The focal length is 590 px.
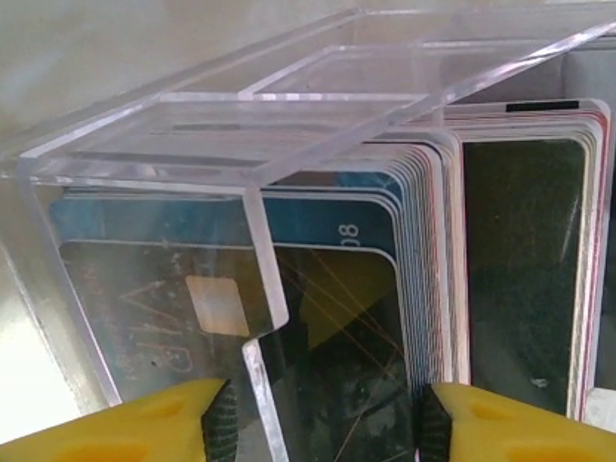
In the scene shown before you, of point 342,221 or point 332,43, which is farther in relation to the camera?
point 332,43

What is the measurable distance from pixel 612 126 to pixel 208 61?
80mm

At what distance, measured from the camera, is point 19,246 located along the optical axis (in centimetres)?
9.8

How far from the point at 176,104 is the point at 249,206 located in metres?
0.04

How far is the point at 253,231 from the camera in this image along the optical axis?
7.5 centimetres

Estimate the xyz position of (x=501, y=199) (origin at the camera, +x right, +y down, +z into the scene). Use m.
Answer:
(0.032, -0.005, 0.095)

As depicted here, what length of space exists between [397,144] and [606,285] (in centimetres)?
7.0

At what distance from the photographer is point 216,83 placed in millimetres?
114

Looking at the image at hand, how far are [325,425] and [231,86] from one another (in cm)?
6.4

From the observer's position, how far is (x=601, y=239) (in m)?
0.11

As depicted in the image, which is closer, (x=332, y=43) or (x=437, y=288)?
(x=437, y=288)

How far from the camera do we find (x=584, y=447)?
69 millimetres

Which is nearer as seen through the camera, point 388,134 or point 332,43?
point 388,134

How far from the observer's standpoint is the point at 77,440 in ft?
0.24

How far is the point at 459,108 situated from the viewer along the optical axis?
0.332 feet

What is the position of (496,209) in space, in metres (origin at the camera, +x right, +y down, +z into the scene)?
(0.031, -0.004, 0.096)

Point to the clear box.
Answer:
[156,131]

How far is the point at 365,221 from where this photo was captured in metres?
0.07
